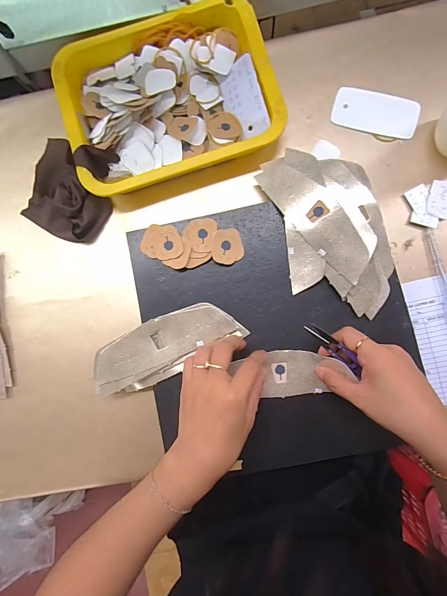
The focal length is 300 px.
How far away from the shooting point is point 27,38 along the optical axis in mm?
384

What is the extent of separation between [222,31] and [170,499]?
53.3 centimetres

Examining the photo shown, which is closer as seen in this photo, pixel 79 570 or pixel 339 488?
pixel 79 570

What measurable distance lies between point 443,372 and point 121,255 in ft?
1.374

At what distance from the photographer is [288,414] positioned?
342 millimetres

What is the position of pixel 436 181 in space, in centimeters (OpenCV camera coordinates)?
(26.1, -14.3, 37.0)

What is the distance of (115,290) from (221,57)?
1.056 ft

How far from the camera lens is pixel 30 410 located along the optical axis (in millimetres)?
386

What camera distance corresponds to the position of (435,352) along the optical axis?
1.172 ft

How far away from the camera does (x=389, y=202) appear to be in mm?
374

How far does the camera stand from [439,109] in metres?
0.367

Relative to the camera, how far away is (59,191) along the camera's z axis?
1.240ft

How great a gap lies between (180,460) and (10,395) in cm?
25.6

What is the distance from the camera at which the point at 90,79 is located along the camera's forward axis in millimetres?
382

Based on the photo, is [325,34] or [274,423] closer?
[274,423]

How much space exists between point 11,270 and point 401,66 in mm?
567

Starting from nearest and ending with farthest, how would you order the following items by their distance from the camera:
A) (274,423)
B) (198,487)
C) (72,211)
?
1. (198,487)
2. (274,423)
3. (72,211)

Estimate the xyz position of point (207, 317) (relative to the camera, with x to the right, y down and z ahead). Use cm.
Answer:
(-1.9, 2.3, 34.4)

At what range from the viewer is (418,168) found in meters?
0.374

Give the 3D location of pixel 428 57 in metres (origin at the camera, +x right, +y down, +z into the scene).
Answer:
(0.258, -0.303, 0.379)

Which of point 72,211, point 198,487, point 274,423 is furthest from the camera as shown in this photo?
point 72,211

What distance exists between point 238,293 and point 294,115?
0.792 ft

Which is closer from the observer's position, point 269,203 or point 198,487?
point 198,487
